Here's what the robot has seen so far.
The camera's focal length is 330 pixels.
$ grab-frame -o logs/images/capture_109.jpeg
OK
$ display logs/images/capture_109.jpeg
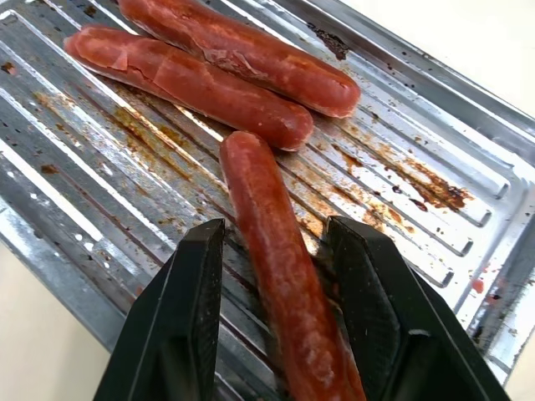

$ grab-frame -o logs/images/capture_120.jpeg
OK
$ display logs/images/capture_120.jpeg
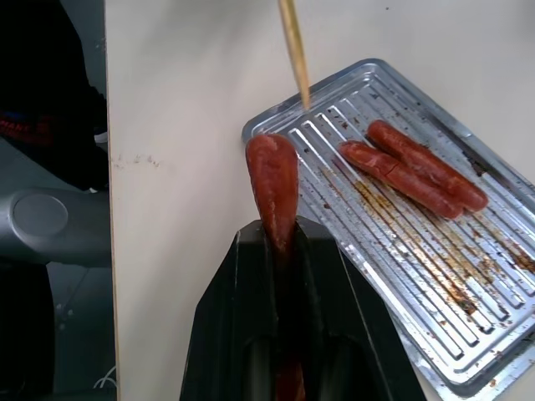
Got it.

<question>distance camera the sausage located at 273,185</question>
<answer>9.0 centimeters</answer>
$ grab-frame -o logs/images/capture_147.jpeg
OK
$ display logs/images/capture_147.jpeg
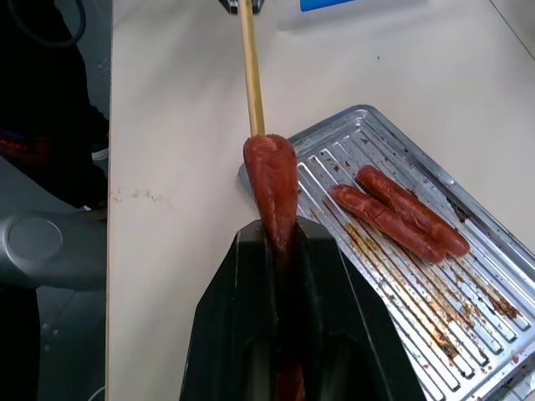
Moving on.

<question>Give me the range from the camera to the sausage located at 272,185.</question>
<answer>9.1 centimeters</answer>
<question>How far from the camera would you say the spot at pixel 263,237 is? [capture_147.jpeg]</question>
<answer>8.1 centimeters</answer>
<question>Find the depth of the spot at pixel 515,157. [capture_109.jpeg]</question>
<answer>11.9 centimeters</answer>
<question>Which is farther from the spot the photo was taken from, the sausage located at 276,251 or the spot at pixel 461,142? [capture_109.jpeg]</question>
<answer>The spot at pixel 461,142</answer>
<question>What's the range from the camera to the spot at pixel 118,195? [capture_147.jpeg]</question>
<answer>26.2 centimeters</answer>
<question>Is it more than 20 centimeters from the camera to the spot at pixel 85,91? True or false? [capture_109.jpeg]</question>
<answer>False</answer>
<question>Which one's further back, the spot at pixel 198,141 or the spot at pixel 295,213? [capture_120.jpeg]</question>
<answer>The spot at pixel 198,141</answer>
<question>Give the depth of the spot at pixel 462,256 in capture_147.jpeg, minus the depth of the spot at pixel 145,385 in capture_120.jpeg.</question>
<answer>3.4 centimeters</answer>
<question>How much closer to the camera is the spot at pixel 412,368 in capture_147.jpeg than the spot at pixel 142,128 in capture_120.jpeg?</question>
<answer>21.1 centimeters</answer>
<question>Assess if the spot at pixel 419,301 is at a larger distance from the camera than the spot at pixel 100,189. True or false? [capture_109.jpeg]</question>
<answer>False</answer>
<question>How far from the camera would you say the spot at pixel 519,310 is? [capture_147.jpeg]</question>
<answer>21.7 centimeters</answer>
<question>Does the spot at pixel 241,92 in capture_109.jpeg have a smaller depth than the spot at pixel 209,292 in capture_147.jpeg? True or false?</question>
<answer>False</answer>
